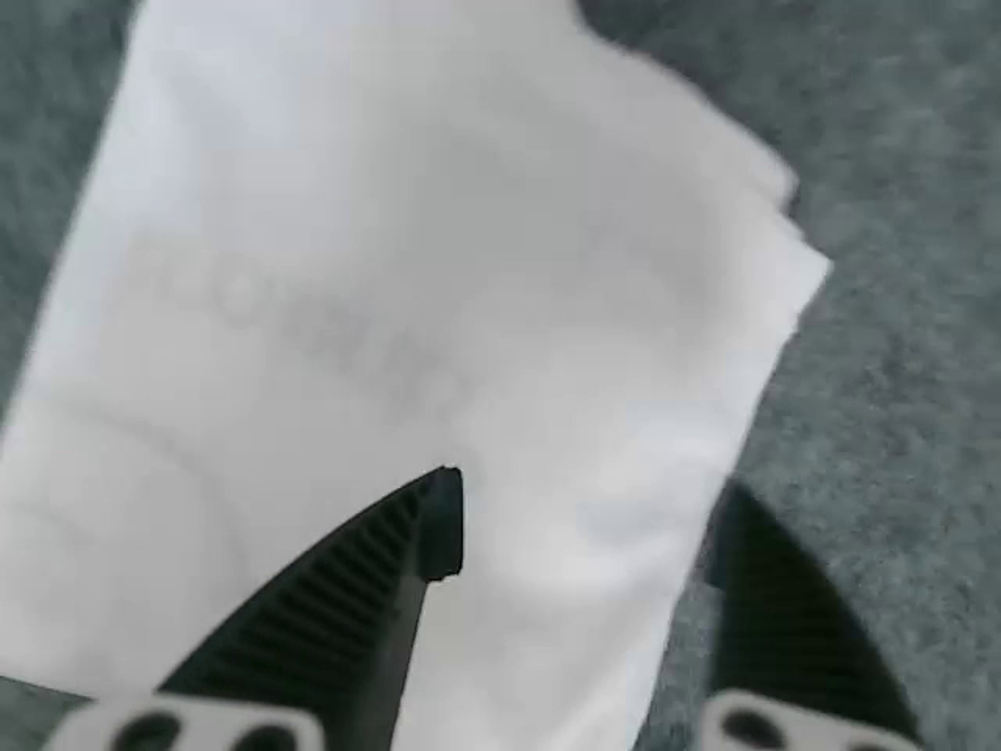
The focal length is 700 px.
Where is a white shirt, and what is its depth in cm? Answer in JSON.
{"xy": [390, 266], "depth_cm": 15.9}
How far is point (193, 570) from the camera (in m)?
0.160
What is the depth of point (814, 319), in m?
0.182
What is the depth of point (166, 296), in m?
0.152
